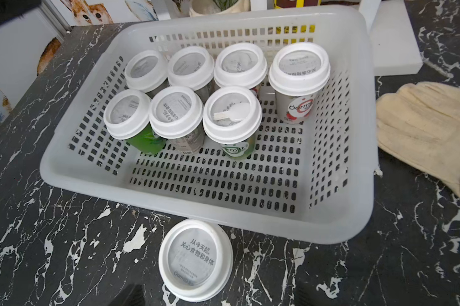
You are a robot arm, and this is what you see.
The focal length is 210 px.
Q: To centre the cream glove in view, should the wrist camera pan right or left?
A: Right.
Q: To get the cream glove more centred, should the arm rotate the camera a bit right?
A: Yes.
